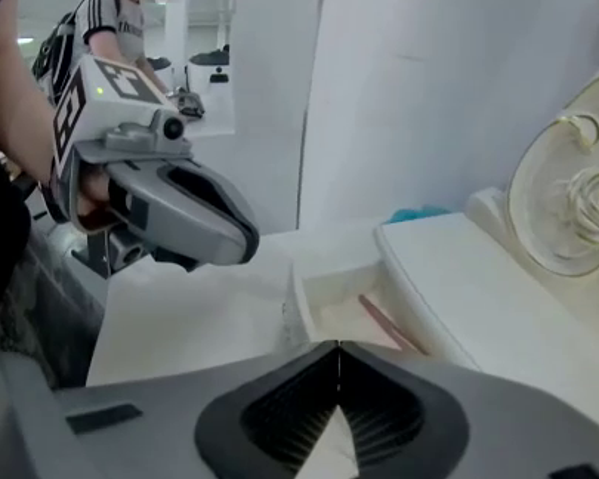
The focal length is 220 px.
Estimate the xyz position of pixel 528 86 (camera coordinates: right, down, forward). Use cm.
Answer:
(22.9, -16.0, 12.5)

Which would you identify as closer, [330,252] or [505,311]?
[505,311]

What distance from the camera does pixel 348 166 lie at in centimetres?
52.2

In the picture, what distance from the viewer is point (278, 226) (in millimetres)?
1005

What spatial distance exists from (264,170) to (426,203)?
0.643m

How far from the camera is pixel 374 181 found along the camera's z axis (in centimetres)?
42.9

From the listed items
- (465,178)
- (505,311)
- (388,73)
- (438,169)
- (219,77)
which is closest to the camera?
(505,311)

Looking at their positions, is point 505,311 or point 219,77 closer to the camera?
point 505,311

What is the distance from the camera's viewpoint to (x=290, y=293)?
0.557 ft

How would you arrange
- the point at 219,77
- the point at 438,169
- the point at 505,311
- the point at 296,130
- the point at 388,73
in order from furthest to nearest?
the point at 219,77
the point at 296,130
the point at 388,73
the point at 438,169
the point at 505,311

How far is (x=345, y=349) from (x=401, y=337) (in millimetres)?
119

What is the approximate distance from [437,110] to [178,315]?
16.22 inches

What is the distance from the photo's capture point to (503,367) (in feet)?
0.297

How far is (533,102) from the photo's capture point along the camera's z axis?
0.127 m

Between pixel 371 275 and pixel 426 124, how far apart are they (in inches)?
9.74

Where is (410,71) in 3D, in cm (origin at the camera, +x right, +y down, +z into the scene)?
(16.8, -27.3, 27.5)

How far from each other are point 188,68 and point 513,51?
2.243 m

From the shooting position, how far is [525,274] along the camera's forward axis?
0.144m

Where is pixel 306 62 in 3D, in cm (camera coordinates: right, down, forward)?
(0.2, -56.5, 60.4)

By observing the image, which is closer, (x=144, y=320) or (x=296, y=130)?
(x=144, y=320)

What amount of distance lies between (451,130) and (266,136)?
63.1 centimetres

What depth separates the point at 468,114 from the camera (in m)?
0.206

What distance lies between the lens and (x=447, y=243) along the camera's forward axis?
0.580 ft
